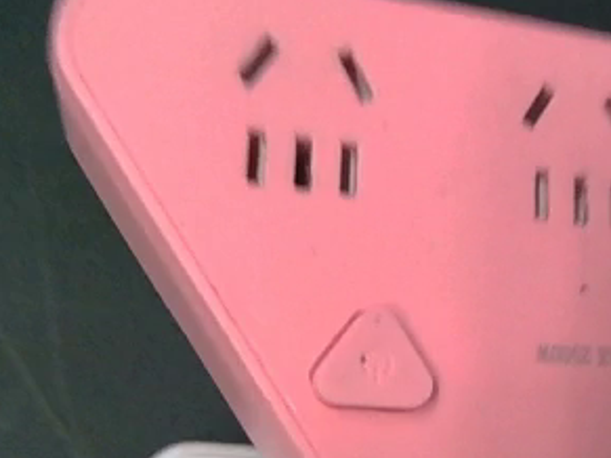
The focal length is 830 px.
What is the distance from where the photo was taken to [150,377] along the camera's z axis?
0.16 meters

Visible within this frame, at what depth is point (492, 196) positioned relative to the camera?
0.382 feet

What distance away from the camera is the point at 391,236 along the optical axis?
112mm

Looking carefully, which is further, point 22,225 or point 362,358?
point 22,225

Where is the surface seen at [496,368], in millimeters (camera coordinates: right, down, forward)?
(26, 19, 109)

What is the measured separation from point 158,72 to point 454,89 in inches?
1.60

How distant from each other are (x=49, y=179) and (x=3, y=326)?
30 millimetres

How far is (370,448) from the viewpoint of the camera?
103 millimetres

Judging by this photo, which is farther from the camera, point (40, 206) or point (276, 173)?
point (40, 206)

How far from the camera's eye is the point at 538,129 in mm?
121

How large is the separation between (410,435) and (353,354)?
1.3 cm

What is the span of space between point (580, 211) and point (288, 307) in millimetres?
46

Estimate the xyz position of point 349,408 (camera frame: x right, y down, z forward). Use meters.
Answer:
(0.006, 0.023, 0.104)

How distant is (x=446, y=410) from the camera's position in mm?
106

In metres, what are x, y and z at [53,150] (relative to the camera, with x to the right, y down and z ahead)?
(-0.048, -0.015, 0.171)

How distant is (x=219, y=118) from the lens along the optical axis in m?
0.11

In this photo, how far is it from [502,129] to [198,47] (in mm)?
44

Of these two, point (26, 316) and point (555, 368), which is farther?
point (26, 316)

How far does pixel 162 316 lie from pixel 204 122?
62mm

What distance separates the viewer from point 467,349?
0.11 m

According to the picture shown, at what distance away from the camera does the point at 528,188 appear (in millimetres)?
118
